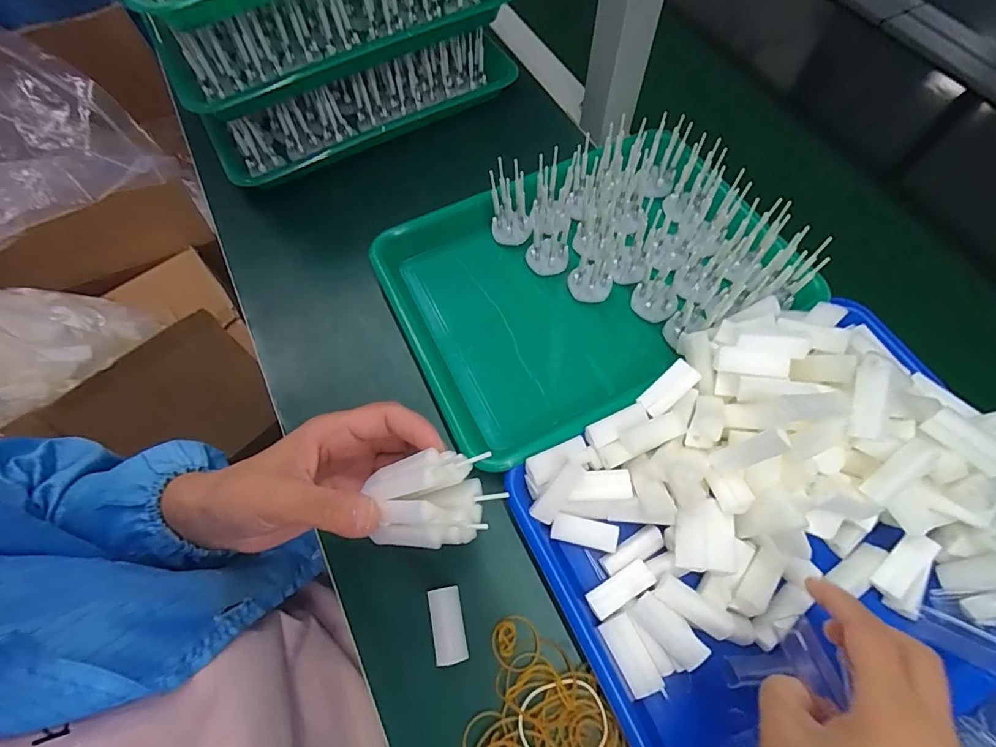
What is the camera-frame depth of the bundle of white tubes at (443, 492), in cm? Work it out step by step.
Opposite edges: (365, 494), (508, 494)
True span across the line of sight ≈ 7.2 cm
Span in pixels = 508 − 365 = 143 px
Focal length ≈ 470 px
Depth = focal length × true span ÷ span in pixels = 470 × 7.2 ÷ 143 = 23.7 cm
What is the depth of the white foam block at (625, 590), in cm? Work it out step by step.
Opposite edges: (591, 609), (649, 568)
True span across the line of sight ≈ 4.7 cm
Span in pixels = √((649 − 591)² + (609 − 568)²) = 71 px
Depth = focal length × true span ÷ span in pixels = 470 × 4.7 ÷ 71 = 31.1 cm
